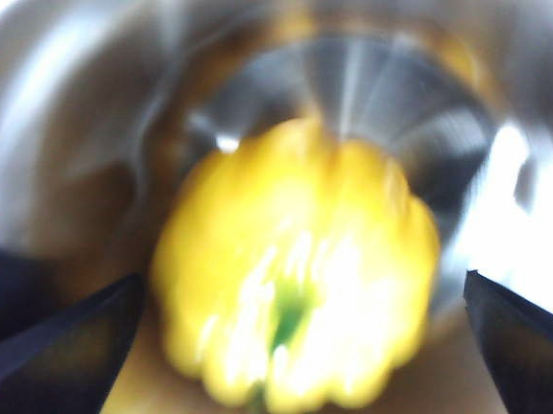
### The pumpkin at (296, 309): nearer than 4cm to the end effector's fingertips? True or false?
true

